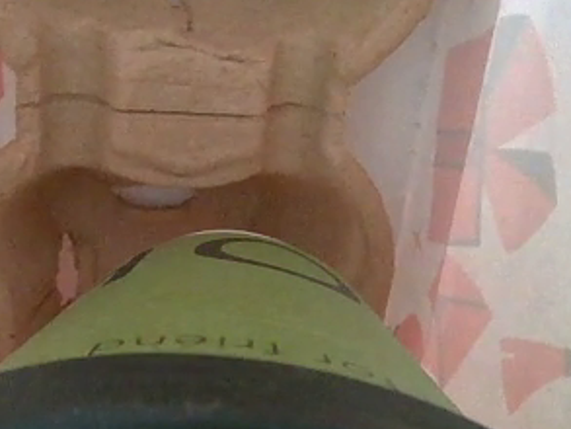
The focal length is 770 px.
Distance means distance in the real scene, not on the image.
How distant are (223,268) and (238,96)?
0.064 meters

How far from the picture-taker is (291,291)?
100 mm

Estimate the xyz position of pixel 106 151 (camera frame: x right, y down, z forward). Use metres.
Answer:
(-0.038, -0.013, 0.159)

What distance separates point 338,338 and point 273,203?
0.103 metres

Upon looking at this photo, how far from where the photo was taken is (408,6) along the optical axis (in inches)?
6.61

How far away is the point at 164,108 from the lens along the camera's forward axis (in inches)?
6.25

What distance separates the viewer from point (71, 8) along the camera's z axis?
15.8 centimetres

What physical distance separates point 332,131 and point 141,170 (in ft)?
0.138

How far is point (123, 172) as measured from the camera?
0.529ft

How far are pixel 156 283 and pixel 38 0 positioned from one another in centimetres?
8.4

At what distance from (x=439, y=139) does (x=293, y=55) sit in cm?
5.8

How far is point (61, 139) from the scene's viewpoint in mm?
158

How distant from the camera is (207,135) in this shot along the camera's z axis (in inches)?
6.40

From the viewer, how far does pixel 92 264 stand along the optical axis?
19.7cm

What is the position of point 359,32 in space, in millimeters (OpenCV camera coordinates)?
(15, -38, 168)

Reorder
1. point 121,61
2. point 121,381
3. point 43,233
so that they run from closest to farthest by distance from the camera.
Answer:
point 121,381 < point 121,61 < point 43,233

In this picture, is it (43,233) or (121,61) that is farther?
(43,233)

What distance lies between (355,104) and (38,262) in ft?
0.302

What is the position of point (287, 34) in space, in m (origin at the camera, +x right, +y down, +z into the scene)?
(0.000, -0.038, 0.168)

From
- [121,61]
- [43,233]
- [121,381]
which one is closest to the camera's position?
[121,381]

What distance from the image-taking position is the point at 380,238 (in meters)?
0.183
